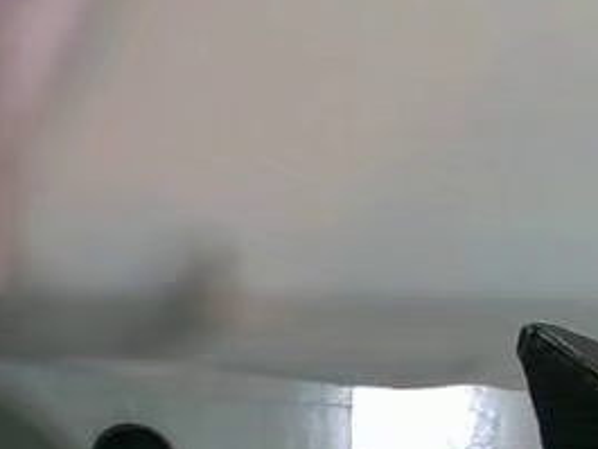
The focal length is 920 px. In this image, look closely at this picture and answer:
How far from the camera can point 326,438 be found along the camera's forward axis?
689mm

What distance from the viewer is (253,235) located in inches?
10.33

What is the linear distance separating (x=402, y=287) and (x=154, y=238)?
0.073 m

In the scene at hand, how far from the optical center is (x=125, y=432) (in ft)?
2.206

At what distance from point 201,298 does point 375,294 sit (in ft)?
0.166

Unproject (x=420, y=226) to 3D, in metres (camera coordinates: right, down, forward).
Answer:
(0.034, 0.001, 0.265)

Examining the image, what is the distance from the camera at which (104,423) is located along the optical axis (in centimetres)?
67.3

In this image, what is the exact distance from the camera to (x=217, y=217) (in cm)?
25.9

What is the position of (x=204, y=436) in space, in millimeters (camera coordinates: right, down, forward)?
(-71, 159, 683)

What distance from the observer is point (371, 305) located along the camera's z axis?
27.4 cm

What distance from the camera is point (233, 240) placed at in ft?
0.859

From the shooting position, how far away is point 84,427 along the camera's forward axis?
26.57 inches

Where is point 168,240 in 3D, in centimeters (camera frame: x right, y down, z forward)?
(-3.7, 0.4, 25.7)

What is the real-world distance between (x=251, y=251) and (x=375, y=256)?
35 millimetres

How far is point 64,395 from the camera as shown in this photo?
67.7 centimetres
